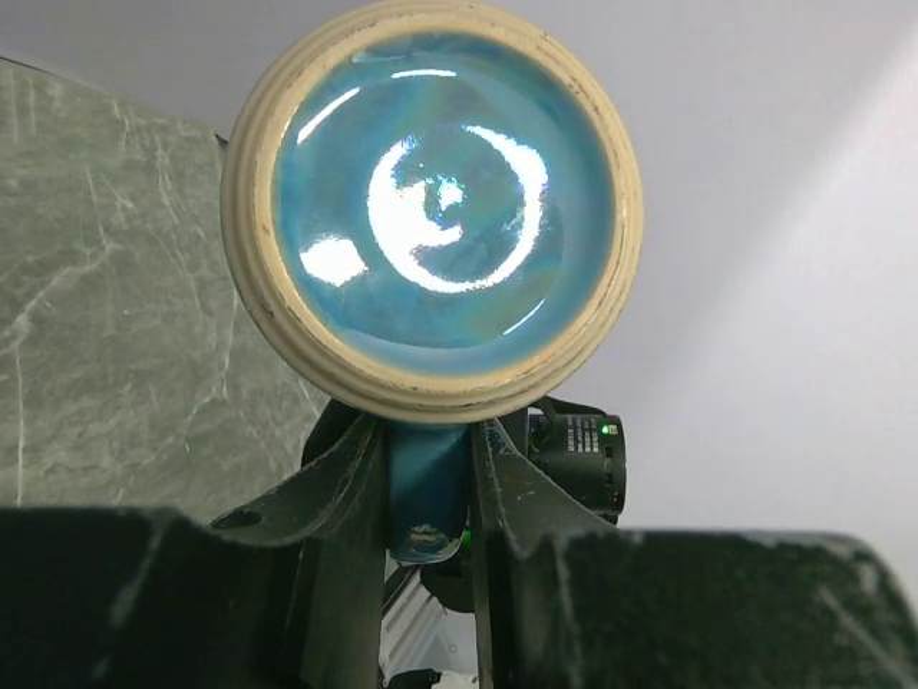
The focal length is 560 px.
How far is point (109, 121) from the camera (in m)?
0.65
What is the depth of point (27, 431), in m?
0.46
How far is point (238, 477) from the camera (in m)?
0.63
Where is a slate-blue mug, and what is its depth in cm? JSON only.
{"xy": [432, 207], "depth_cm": 10.4}
